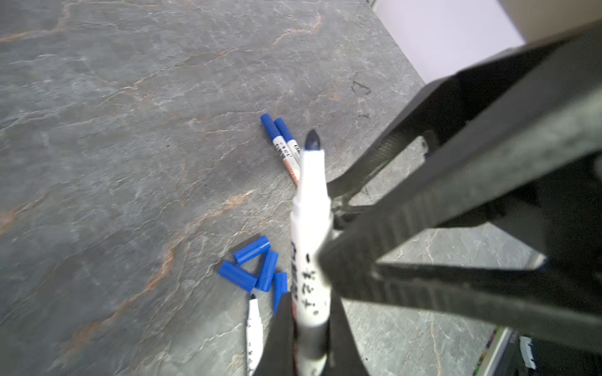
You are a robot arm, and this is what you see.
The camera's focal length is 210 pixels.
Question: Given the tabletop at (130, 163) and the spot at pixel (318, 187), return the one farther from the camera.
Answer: The tabletop at (130, 163), by depth.

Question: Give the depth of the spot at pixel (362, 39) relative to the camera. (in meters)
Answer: 0.48m, roughly.

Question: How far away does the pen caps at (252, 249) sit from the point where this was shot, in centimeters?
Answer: Somewhere near 20cm.

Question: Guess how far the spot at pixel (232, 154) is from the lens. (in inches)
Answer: Estimated at 10in.

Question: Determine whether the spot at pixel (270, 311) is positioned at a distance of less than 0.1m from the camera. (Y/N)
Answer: N.

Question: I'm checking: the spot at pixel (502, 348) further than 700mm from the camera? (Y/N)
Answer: N.

